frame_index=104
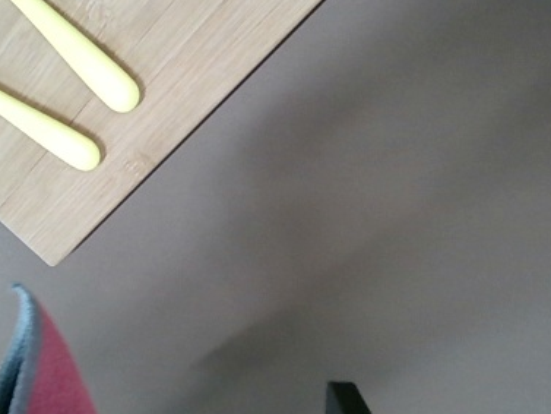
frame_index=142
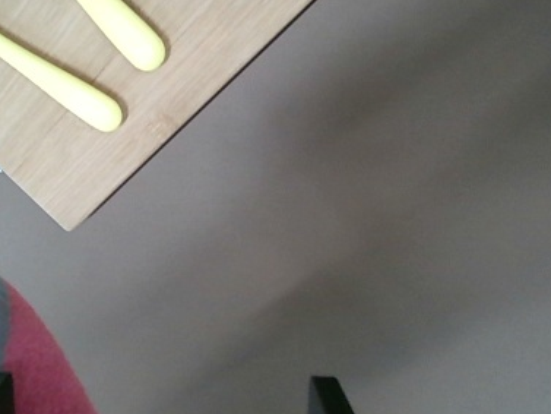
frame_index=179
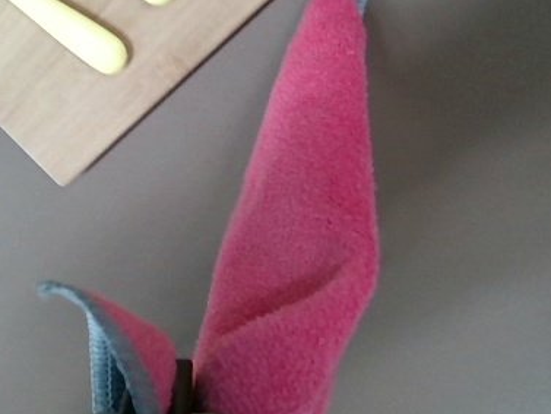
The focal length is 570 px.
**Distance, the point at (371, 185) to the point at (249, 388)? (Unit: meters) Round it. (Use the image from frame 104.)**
0.18 m

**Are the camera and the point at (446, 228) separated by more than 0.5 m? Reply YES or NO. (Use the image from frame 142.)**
NO

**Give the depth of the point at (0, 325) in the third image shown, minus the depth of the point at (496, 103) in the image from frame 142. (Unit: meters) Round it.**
0.10 m

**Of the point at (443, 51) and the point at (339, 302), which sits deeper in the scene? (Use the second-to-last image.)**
the point at (339, 302)

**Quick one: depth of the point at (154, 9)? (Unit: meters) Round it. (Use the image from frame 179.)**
0.28 m

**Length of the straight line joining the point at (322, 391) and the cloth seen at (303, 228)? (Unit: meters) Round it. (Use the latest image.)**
0.06 m

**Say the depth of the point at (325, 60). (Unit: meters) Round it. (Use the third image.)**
0.24 m

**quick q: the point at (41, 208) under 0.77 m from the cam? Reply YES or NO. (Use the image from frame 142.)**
YES

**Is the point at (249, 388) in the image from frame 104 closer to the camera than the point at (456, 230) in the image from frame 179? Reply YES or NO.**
NO

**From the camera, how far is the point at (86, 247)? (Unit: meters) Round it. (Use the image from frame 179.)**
0.36 m

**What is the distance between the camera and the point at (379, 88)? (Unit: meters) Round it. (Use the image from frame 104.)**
0.31 m

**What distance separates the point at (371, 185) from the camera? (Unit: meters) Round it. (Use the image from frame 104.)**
0.33 m

